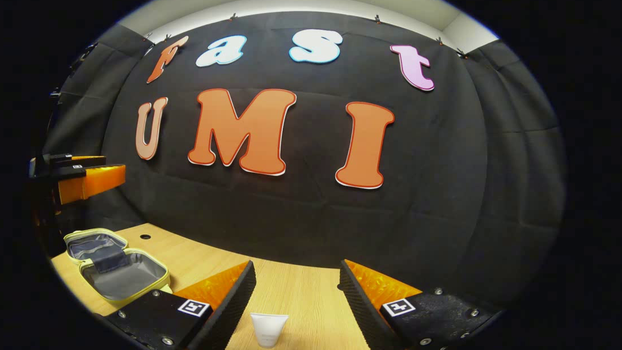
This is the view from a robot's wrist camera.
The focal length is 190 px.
The distance separating the black cloth wall at pixel (293, 212) and the wooden table at pixel (305, 298) is roughly 316 mm.
The black cloth wall at pixel (293, 212) appears at a camera distance of 578 mm.
Between the wooden table at pixel (305, 298) and pixel (382, 199), the more distant from the lens is pixel (382, 199).
From the lens, pixel (193, 61) is about 506 mm away.
